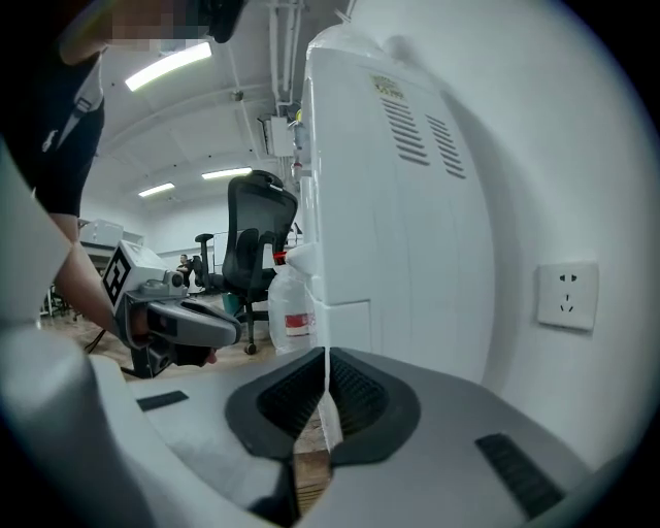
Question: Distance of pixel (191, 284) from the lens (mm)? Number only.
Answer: 3157

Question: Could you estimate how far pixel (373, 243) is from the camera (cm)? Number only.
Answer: 13.2

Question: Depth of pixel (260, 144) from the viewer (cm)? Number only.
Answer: 240.3

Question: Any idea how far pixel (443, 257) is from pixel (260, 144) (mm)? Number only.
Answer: 3560

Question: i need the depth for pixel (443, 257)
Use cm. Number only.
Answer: 15.1

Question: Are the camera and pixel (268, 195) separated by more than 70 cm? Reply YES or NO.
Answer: YES

